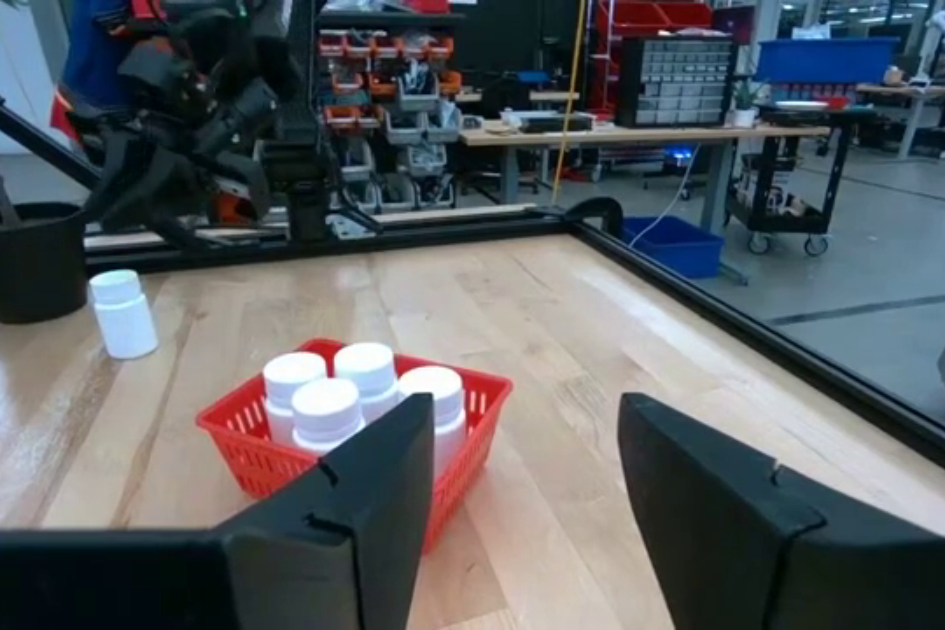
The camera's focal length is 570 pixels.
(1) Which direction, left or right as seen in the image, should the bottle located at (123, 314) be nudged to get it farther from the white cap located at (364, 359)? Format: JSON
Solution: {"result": "left"}
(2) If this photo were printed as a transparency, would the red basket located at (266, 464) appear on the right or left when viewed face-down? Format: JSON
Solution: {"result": "right"}
